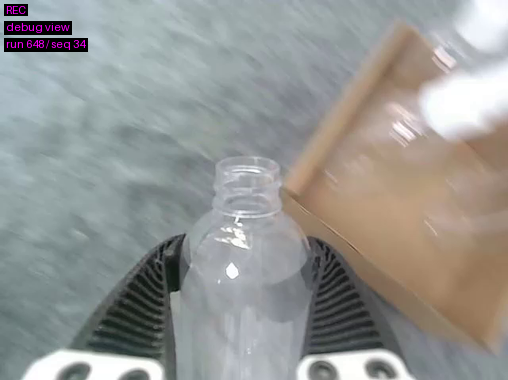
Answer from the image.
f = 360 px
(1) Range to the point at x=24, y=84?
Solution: I'd estimate 27.4 cm.
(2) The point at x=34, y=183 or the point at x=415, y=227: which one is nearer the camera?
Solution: Pretty sure it's the point at x=34, y=183.
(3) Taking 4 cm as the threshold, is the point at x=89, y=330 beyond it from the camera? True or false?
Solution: true
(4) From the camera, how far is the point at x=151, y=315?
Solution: 9.3 cm, roughly.
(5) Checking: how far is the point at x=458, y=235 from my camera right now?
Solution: It's 33.3 cm away.
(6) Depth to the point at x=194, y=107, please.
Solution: 29.4 cm, roughly.
